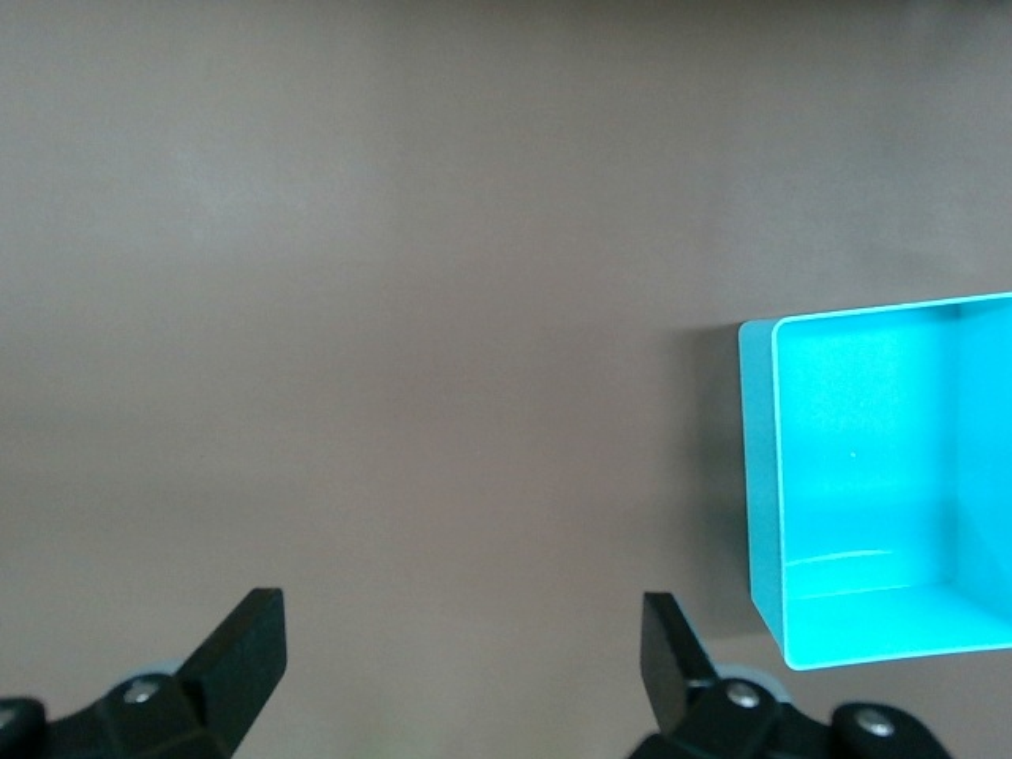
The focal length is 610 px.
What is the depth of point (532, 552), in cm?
63.6
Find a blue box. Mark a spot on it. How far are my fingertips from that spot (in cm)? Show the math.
Where the fingertips would meet: at (469, 604), depth ≈ 16.4 cm
Blue box: at (876, 410), depth ≈ 61.7 cm
Ahead = object depth - fingertip depth = 61.7 - 16.4 = 45.3 cm
Right of the fingertips ≈ 38.4 cm
Down from the fingertips ≈ -3.1 cm
Straight-line distance = √(ahead² + right² + down²) = √(45.3² + 38.4² + (-3.1)²) = 59.5 cm
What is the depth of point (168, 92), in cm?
56.4
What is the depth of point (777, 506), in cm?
54.0
